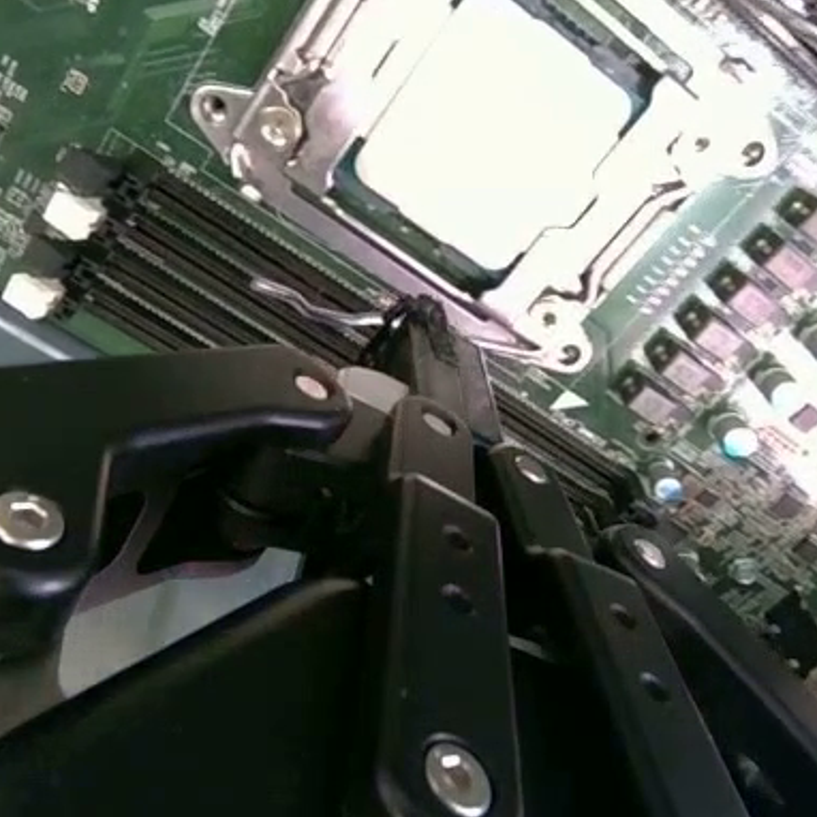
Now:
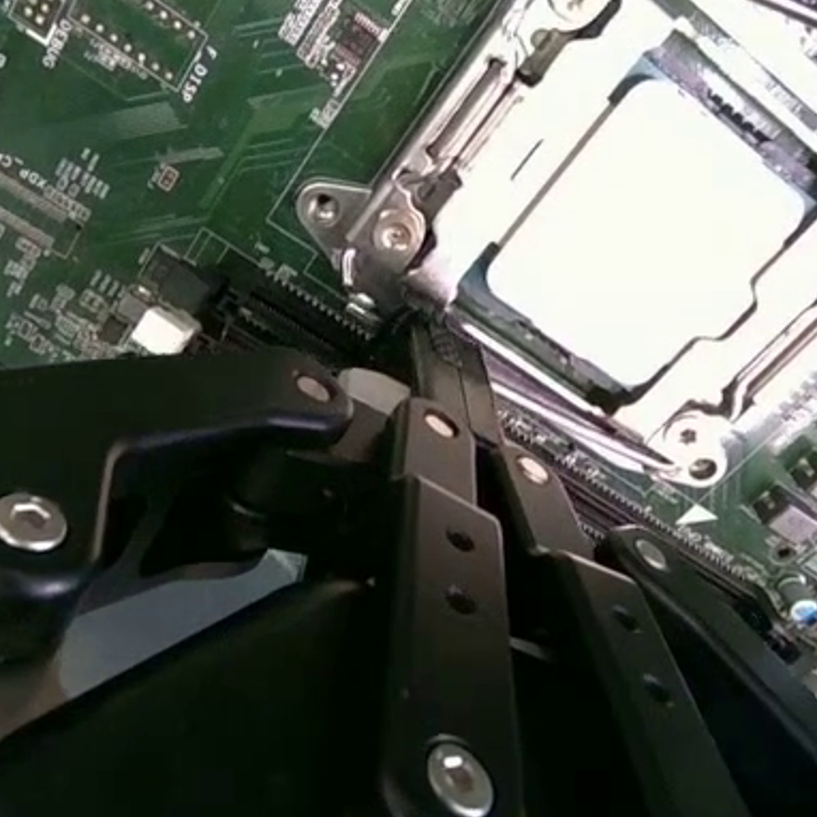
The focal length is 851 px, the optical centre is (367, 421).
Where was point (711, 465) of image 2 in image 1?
[576, 351]
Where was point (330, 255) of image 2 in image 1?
[222, 153]
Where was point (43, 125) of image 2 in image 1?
out of view
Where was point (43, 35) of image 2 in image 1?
out of view
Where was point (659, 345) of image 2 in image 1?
[515, 233]
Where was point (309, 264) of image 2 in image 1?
[205, 161]
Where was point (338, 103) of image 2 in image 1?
[223, 13]
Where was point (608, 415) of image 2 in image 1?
[477, 301]
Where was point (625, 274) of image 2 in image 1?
[478, 166]
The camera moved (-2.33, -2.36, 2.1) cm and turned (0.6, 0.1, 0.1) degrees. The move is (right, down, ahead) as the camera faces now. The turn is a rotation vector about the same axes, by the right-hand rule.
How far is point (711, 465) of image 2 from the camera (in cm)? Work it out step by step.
Match in image 1: (576, 351)
Lens distortion: small
Corrected for the turn = (576, 351) rotated by (-0.6, -0.1, -0.1) degrees = (574, 360)
Parallax in x = 574 - 711 = -137 px
Pixels from centre = 574 - 367 = 207 px
Depth = (focal length * move right - pixels from centre * move ahead) / parallax = (851 * (-2.33) - 207 * 2.1) / (-137) = (-1982.83 - 434.7) / (-137) = -2417.53 / (-137) = 17.6 cm
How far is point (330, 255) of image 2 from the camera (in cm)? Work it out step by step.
Match in image 1: (222, 153)
Lens distortion: small
Corrected for the turn = (222, 153) rotated by (-0.6, -0.1, -0.1) degrees = (220, 163)
Parallax in x = 220 - 330 = -110 px
Pixels from centre = 220 - 367 = -147 px
Depth = (focal length * move right - pixels from centre * move ahead) / parallax = (851 * (-2.33) - (-147) * 2.1) / (-110) = (-1982.83 - (-308.7)) / (-110) = -1674.13 / (-110) = 15.2 cm
